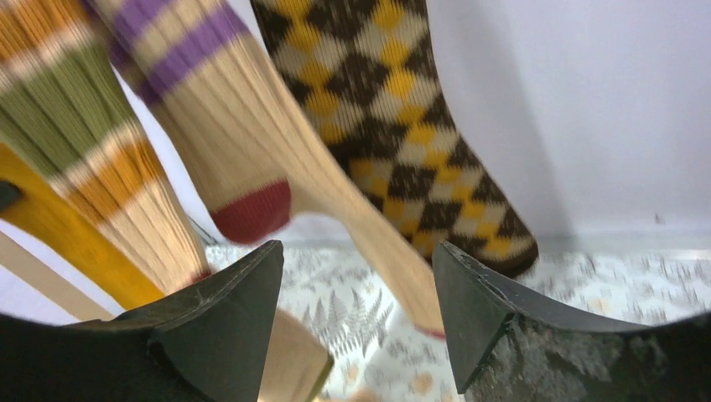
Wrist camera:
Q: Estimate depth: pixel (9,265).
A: 0.370 m.
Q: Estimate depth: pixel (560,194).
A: 0.311 m.
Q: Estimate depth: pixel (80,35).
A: 0.125 m.
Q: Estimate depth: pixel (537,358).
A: 0.063 m.
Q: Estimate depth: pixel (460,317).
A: 0.110 m.
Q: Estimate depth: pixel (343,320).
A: 0.396 m.
